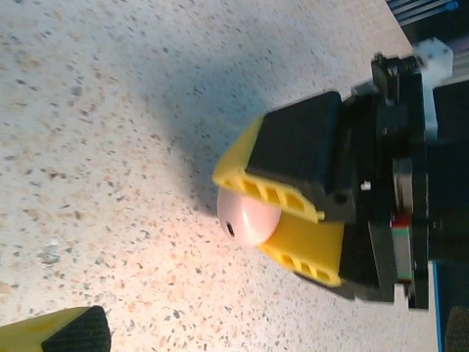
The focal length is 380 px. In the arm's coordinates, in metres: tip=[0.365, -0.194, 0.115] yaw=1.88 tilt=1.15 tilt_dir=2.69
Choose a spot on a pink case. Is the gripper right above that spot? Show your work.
Pink case: at (245, 224)
Spot straight below the gripper: (57, 309)
Offset right in the picture: about 0.071 m
Offset up in the picture: about 0.040 m
Picture right, in the arm's axes = (cos(yaw), sin(yaw)) = (cos(1.88), sin(1.88)) = (-0.304, 0.953)
Picture up, in the arm's axes = (-sin(yaw), cos(yaw)) = (-0.953, -0.304)
Move = offset right * picture right + offset up * picture up = 0.071 * (-0.304, 0.953) + 0.040 * (-0.953, -0.304) = (-0.060, 0.056) m
Target = tip + move = (0.365, -0.194) + (-0.060, 0.056) = (0.305, -0.138) m
Length of the move = sqrt((-0.060)^2 + 0.056^2) = 0.082 m
Lined up (within 0.02 m)? 0.082 >= 0.02, so no
